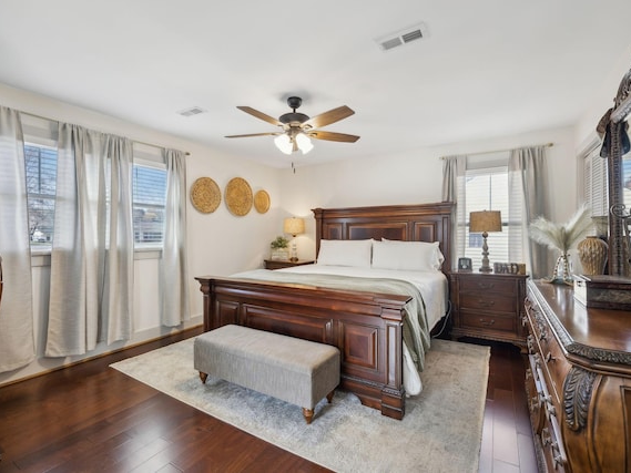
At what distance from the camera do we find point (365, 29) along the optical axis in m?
1.85

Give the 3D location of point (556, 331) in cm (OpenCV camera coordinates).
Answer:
(86, 34, 107)

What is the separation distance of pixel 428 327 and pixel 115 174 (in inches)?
140

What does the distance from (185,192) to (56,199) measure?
1385 millimetres

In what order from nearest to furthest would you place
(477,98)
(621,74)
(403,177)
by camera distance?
1. (621,74)
2. (477,98)
3. (403,177)

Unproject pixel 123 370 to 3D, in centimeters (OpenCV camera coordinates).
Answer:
(-181, 126, 283)

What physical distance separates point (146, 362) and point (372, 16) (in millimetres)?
3463

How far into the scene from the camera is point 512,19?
1.76 m

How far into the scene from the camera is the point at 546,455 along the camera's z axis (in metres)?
1.40

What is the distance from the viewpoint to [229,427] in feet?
6.48

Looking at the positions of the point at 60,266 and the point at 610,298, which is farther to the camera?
the point at 60,266

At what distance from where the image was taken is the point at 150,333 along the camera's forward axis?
3.65 metres

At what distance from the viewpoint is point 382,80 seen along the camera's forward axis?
96.8 inches

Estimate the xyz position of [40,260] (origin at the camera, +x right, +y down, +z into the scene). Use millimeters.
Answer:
(-2541, 226, 2781)

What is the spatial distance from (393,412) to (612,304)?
4.62 ft

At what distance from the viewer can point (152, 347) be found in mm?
3417

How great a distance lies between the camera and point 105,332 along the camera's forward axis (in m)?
3.13

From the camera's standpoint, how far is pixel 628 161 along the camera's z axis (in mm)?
1556

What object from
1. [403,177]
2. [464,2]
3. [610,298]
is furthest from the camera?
[403,177]

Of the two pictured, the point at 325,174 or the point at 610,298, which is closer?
the point at 610,298

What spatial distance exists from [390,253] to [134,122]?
3466 mm

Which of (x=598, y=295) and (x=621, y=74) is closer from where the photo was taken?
(x=598, y=295)

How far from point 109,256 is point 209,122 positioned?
180cm
